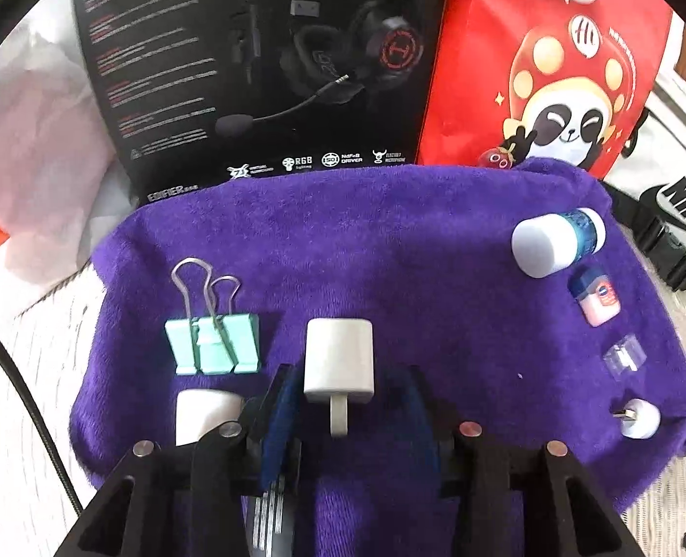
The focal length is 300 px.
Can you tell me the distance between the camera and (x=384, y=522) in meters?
0.092

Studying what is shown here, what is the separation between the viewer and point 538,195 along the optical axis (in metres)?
0.173

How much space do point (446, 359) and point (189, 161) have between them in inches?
7.60

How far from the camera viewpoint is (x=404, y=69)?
0.148 metres

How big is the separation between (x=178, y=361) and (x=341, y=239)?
10.7 centimetres

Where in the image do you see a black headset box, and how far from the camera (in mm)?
(257, 70), 133 mm

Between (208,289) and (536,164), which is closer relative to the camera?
(208,289)

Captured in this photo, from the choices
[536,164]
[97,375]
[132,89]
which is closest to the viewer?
[97,375]

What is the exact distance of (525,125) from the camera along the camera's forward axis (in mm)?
163

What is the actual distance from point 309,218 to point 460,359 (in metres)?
0.108

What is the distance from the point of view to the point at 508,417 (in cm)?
11.6

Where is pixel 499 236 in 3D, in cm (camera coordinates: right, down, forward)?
(10.2, -2.9, 17.6)

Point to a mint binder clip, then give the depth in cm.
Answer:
[213,343], 12.1 cm

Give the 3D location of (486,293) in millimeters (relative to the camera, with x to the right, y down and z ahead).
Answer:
(81, 8, 155)

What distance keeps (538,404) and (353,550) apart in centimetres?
11.2

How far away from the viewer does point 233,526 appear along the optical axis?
43 millimetres

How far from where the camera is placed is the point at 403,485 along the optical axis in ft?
0.332

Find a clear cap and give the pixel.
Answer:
(624, 355)

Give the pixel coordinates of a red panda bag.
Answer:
(550, 65)

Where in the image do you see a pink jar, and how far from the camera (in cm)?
[597, 297], 13.5 cm

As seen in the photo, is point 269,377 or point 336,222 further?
point 336,222

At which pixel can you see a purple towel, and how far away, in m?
(379, 260), 0.164 m

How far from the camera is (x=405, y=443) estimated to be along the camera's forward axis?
112 millimetres
